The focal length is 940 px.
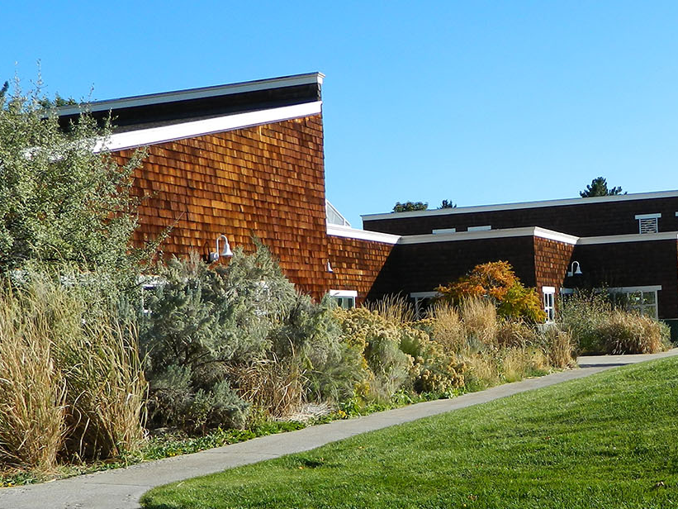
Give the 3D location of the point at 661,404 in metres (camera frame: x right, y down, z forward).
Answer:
(3.19, 1.49, 9.34)

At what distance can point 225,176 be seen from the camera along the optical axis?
17.3 metres

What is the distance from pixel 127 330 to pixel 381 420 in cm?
345

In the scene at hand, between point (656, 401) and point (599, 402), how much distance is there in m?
0.72

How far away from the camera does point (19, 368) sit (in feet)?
26.9

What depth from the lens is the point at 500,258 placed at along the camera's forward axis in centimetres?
2668

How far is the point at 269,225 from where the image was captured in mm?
18642

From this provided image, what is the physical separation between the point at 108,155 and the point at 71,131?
1151 mm

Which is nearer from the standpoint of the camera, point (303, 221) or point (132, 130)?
point (132, 130)

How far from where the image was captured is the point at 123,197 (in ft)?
43.7

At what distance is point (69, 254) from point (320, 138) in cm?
1069

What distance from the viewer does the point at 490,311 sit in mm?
20616

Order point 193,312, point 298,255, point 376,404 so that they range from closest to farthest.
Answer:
point 193,312
point 376,404
point 298,255

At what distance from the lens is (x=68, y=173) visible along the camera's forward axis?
11.2 m

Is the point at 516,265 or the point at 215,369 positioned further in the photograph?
the point at 516,265

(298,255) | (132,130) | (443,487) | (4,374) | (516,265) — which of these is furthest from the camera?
(516,265)

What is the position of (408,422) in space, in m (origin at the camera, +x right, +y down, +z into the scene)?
(0.80, 1.93, 10.81)

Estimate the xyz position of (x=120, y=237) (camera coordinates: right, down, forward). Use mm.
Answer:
(-2796, -216, 11962)

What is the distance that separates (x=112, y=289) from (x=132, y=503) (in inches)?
168

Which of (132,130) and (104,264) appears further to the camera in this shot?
(132,130)

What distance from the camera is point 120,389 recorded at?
9040 mm

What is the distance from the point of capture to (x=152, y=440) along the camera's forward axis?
32.0ft

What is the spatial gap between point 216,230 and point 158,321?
6490 millimetres
